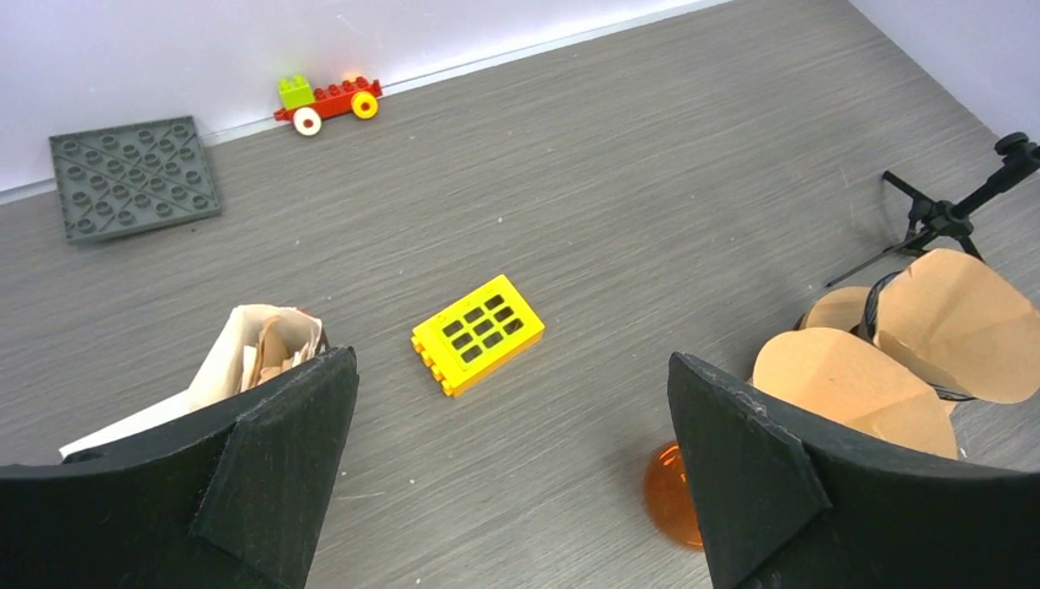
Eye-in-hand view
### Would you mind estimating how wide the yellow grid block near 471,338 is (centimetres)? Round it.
about 7 centimetres

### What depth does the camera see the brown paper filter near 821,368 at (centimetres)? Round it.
about 27 centimetres

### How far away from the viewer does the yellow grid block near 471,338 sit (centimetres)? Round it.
about 46 centimetres

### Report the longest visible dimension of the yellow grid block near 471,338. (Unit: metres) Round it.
about 0.10 metres

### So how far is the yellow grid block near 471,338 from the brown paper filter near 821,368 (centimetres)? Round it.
about 27 centimetres

